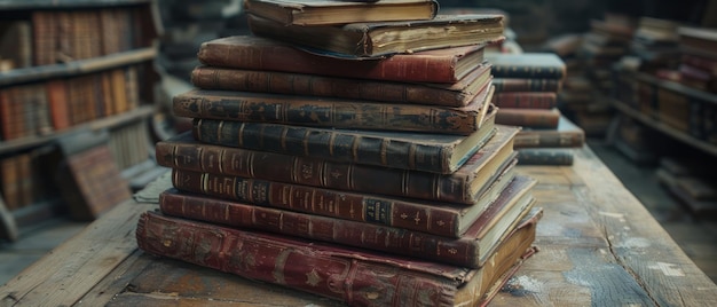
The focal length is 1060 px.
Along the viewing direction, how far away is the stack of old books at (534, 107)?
1.5 meters.
